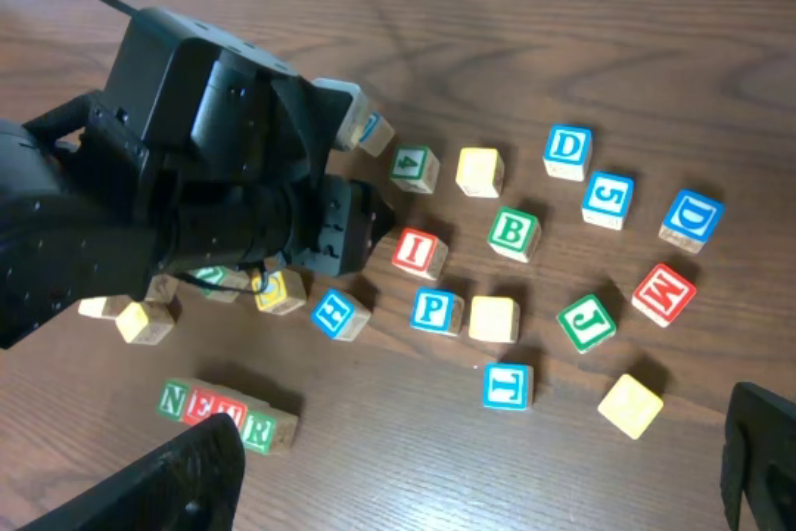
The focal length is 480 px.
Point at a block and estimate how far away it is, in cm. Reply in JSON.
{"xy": [696, 213], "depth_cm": 32.1}
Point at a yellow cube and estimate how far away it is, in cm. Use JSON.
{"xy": [630, 406], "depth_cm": 30.6}
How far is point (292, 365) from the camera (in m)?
0.415
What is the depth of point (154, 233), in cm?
21.5
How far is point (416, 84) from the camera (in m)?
0.447
